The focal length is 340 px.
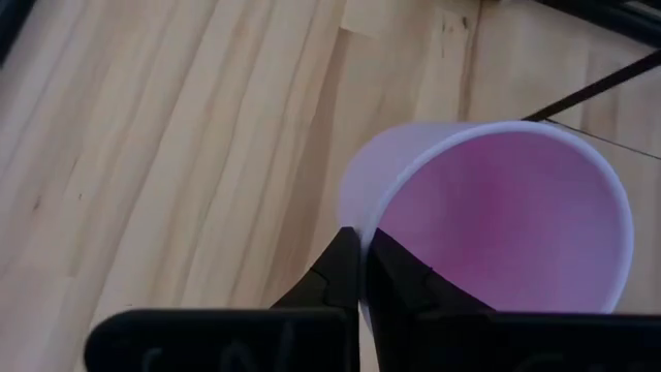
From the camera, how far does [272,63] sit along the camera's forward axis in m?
0.307

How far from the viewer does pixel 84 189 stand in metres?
0.260

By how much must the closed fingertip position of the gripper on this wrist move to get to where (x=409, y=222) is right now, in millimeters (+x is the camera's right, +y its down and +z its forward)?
(28, -2, 56)

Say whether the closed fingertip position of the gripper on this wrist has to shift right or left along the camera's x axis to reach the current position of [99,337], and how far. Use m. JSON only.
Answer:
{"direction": "left", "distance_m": 0.035}

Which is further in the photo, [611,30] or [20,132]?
[611,30]

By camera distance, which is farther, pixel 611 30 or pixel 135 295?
pixel 611 30

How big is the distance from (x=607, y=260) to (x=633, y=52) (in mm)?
429

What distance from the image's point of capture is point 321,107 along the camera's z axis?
0.309m

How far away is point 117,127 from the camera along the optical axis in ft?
0.895

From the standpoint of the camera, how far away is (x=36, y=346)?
23.7 cm

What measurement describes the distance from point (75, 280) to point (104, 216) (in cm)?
5.1

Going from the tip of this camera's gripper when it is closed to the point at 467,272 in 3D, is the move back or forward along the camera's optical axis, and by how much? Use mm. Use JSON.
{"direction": "forward", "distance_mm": 42}

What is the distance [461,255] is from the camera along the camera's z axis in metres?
0.157

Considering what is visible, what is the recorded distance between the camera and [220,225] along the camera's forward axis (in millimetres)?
275

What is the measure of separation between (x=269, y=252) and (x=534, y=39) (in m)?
0.363

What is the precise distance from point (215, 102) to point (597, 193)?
0.274 m

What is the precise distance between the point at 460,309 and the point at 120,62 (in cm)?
32.9

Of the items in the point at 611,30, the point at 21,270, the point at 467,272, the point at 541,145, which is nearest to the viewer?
the point at 541,145

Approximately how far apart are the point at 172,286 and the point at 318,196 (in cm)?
13.7

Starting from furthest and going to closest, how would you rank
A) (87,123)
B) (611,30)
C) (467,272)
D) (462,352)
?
(611,30) > (87,123) > (467,272) > (462,352)

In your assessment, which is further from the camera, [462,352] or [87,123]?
[87,123]

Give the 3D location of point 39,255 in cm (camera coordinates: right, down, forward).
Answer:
(-21.9, 5.0, 24.7)

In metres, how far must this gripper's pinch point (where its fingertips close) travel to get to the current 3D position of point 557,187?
0.075

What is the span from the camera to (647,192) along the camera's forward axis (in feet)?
1.005

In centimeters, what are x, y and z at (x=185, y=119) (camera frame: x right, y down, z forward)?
(-12.6, -6.0, 28.4)

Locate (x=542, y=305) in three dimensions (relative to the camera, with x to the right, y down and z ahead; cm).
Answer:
(7.8, 4.3, 12.3)

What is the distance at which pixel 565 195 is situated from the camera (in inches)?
4.68
